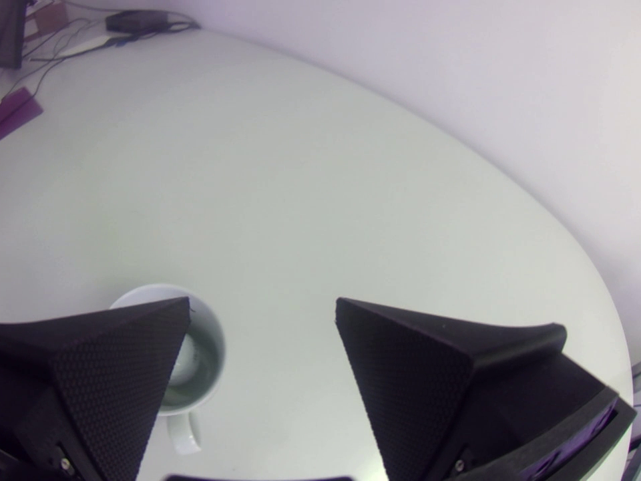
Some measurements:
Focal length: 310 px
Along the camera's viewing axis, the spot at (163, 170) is 357 mm out.
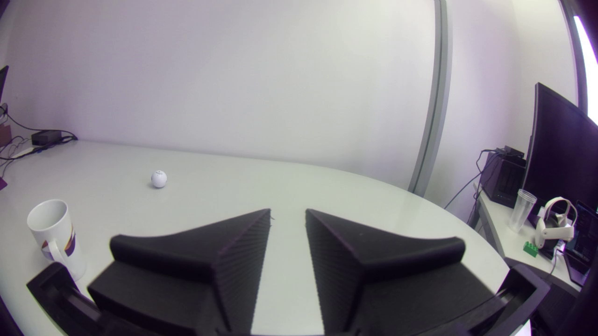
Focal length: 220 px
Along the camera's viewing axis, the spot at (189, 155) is 718 mm out.
